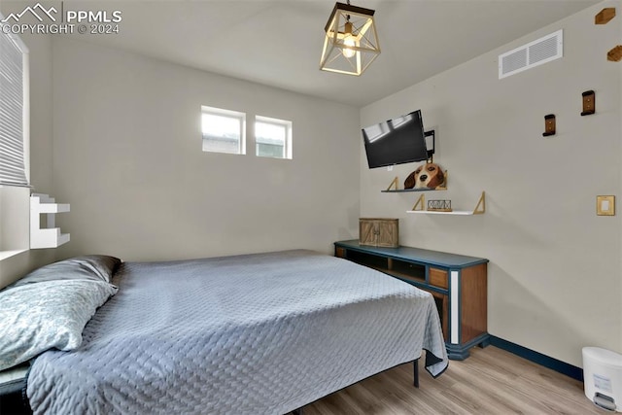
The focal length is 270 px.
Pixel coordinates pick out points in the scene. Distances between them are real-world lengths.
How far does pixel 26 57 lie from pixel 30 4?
0.38 meters

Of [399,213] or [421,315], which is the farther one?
[399,213]

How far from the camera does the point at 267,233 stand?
3.31 metres

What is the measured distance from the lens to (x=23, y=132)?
180 centimetres

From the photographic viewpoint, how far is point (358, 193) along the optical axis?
4047mm

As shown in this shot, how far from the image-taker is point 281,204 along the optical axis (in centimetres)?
341

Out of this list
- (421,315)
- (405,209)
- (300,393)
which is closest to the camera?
(300,393)

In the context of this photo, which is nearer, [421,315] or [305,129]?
[421,315]

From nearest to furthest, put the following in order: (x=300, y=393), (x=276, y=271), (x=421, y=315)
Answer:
(x=300, y=393) < (x=421, y=315) < (x=276, y=271)

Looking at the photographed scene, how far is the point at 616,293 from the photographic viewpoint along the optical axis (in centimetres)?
185

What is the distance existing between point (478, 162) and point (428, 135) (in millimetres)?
640

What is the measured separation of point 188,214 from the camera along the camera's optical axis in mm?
2848

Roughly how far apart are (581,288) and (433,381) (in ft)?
4.21

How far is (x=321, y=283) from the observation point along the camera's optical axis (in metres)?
1.98

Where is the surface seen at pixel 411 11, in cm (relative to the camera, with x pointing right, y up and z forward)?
(73, 143, 200)

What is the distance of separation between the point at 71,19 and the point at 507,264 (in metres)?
4.10

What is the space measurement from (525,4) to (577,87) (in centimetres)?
73

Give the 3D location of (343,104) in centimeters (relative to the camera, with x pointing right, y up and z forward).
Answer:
(46, 146, 389)

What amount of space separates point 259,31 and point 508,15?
6.24 feet

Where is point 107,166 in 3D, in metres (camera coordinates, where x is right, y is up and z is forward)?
(-1.87, 0.37, 2.51)

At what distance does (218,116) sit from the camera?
3.14 metres

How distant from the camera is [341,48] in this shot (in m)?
1.65
